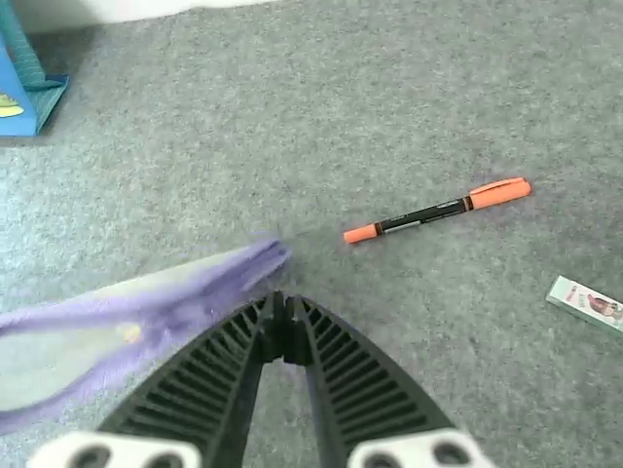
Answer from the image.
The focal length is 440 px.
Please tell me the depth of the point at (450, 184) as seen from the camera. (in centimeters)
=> Approximately 34.6 cm.
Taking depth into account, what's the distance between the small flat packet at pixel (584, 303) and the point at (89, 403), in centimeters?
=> Approximately 38.6 cm.
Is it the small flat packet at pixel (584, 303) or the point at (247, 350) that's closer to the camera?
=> The point at (247, 350).
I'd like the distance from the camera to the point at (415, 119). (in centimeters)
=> Approximately 37.4 cm.
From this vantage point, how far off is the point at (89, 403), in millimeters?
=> Approximately 367 mm.
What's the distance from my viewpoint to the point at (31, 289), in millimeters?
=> Approximately 425 mm.
